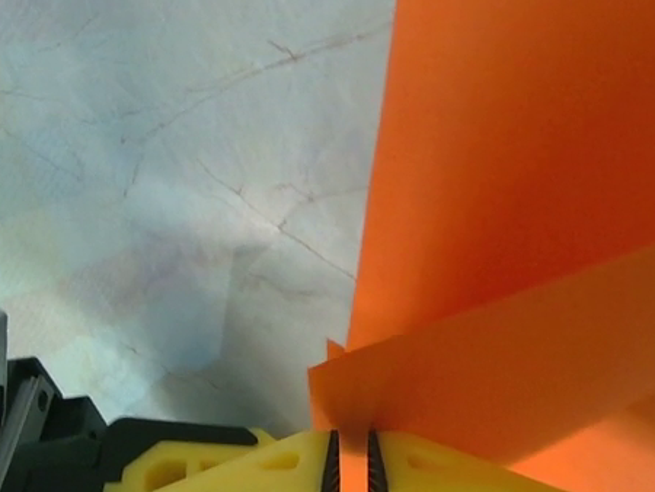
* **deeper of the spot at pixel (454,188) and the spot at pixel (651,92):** The spot at pixel (454,188)
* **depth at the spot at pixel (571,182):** 8.3 centimeters
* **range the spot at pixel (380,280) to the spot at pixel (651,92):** 6.1 centimeters
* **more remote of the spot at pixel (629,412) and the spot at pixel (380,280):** The spot at pixel (380,280)
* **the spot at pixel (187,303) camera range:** 17.8 centimeters
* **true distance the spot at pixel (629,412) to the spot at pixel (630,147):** 3.9 centimeters
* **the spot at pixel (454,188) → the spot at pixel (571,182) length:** 2.0 centimeters
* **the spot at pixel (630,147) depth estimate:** 7.6 centimeters
